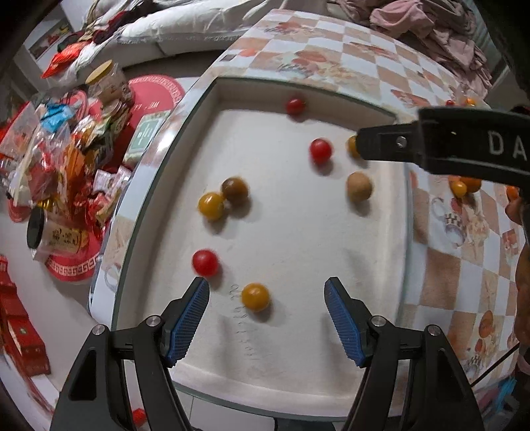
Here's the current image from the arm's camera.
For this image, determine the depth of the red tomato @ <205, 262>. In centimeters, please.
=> 14.2
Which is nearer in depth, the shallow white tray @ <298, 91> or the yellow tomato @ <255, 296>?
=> yellow tomato
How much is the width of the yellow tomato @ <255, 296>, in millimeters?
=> 21
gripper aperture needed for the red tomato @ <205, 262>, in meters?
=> 0.021
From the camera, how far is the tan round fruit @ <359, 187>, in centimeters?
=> 15.5
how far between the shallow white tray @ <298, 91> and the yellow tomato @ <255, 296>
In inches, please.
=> 8.1
